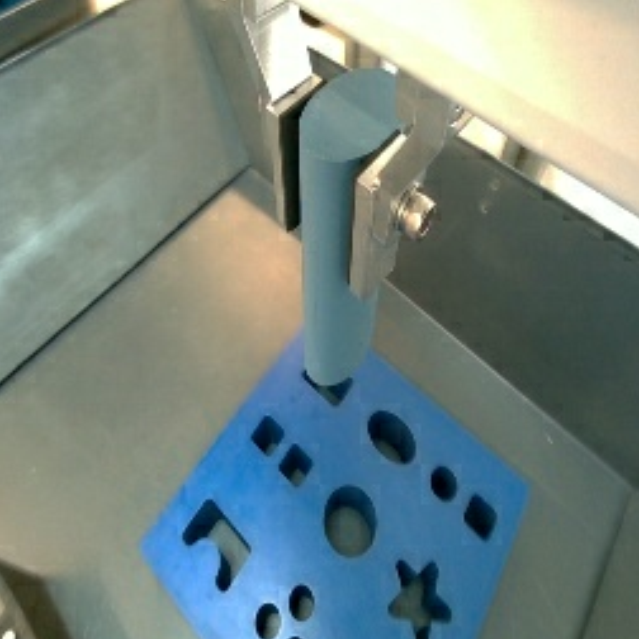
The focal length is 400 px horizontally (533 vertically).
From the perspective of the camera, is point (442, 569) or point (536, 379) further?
point (536, 379)

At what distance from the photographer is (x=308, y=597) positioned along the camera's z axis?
310 mm

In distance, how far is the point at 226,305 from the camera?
47.2 cm

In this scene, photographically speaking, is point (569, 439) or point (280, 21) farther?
point (569, 439)

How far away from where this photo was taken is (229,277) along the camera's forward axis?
490 millimetres

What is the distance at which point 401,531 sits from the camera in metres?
0.315

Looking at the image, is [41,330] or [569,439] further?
[41,330]

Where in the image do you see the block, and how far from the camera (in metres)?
(252, 493), 0.326 metres

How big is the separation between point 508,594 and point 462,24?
375mm

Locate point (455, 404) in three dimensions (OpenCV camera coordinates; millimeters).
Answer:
(143, 67, 418)

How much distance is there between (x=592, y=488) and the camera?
1.250ft

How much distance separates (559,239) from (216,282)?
36.3cm

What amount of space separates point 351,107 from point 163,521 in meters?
0.292

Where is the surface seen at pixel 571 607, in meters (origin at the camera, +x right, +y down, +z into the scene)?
(0.215, 0.184, 0.337)

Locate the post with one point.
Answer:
(333, 290)

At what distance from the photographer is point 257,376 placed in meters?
0.430

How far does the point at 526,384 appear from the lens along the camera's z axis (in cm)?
41.6

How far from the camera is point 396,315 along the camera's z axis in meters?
0.467

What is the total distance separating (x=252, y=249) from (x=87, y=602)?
328mm
